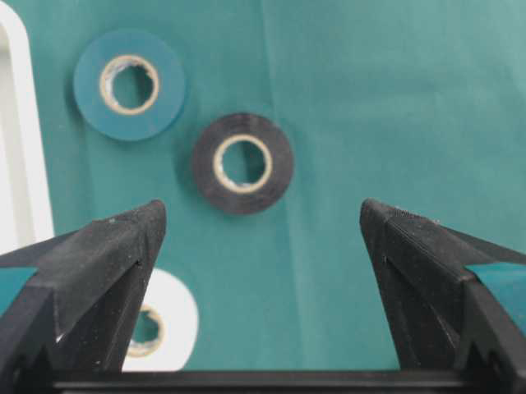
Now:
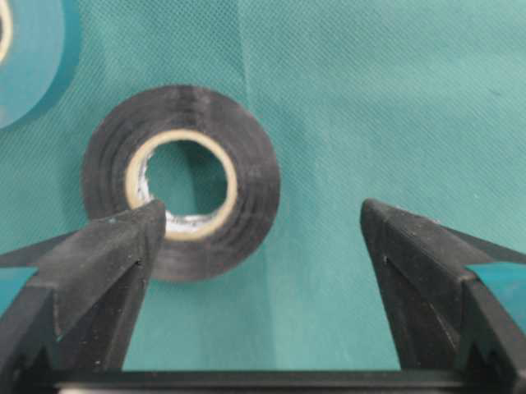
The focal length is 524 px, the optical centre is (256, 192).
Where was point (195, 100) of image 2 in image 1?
[249, 120]
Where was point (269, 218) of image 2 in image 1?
[289, 180]
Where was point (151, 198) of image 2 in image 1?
[225, 173]
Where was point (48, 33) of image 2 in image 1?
[176, 88]
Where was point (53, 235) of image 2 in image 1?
[170, 195]
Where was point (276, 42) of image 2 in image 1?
[290, 90]
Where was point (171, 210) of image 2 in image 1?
[235, 181]
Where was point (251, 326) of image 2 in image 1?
[280, 246]
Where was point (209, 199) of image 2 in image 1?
[255, 174]
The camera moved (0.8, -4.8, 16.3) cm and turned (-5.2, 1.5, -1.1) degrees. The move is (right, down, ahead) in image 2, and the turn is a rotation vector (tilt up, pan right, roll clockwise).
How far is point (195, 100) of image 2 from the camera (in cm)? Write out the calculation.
Match in image 1: (249, 120)
Lens distortion: small
With the camera's turn undone = (249, 120) rotated by (5.2, -1.5, 1.1) degrees = (237, 70)
Disparity in x = 237 - 195 = 42 px
Pixels from centre = 237 - 256 = -19 px
Depth = (focal length × move right - pixels from centre × move ahead) / disparity = (524 × 0.8 - (-19) × 16.3) / 42 = (419.2 - (-309.7)) / 42 = 728.9 / 42 = 17.4 cm
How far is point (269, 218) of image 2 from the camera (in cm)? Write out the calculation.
Match in image 1: (289, 180)
Lens distortion: small
With the camera's turn undone = (289, 180) rotated by (5.2, -1.5, 1.1) degrees = (276, 133)
Disparity in y = 133 - 218 = -85 px
Pixels from centre = 133 - 192 = -59 px
Depth = (focal length × move down - pixels from centre × move ahead) / disparity = (524 × (-4.8) - (-59) × 16.3) / (-85) = (-2515.2 - (-961.7)) / (-85) = -1553.5 / (-85) = 18.3 cm
